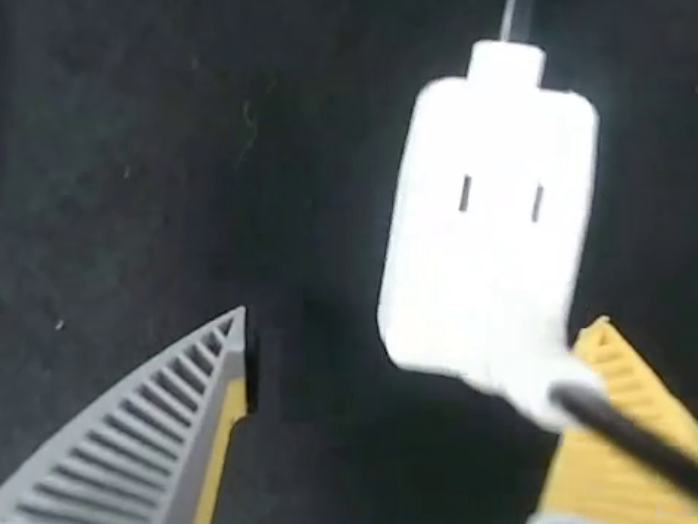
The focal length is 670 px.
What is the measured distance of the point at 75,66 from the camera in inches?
4.96

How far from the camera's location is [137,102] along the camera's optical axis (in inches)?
5.03

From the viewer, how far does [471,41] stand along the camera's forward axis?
0.428 ft

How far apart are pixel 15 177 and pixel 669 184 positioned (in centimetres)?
12.9

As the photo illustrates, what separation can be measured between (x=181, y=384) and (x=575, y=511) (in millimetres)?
57

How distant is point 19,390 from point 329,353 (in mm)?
64

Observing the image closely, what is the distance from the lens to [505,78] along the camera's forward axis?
4.38 inches

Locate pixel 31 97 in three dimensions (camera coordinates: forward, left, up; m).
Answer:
(0.126, 0.062, 0.032)

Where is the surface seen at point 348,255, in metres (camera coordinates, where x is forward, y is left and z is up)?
(0.135, 0.000, 0.001)

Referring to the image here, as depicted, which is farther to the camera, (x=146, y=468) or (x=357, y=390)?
(x=357, y=390)

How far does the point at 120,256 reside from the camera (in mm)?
132

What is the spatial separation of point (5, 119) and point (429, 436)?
4.18 inches

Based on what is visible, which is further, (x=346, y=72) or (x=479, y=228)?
(x=346, y=72)

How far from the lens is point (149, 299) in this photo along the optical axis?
0.437 feet

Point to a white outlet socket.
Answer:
[495,227]

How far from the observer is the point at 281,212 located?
13.2cm

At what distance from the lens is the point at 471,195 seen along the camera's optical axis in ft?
0.357

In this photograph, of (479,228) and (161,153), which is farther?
(161,153)
